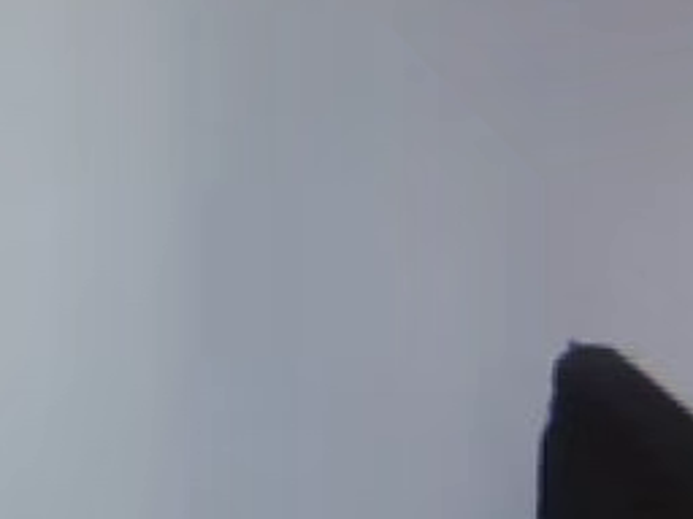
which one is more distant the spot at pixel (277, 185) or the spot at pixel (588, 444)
The spot at pixel (277, 185).
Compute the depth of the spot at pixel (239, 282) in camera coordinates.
0.259 metres.
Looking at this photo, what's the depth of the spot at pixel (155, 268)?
0.257 metres.
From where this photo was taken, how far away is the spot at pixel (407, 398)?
0.270 metres.
